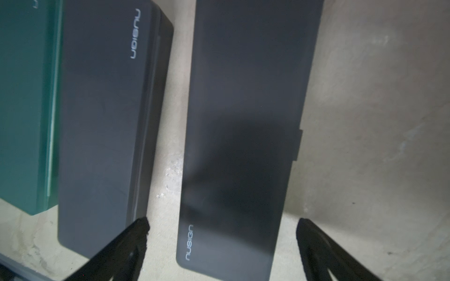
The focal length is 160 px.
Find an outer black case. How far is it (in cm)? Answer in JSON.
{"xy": [113, 85], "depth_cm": 11.1}
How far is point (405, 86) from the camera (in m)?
0.097
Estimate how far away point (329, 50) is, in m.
0.103
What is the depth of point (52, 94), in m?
0.130
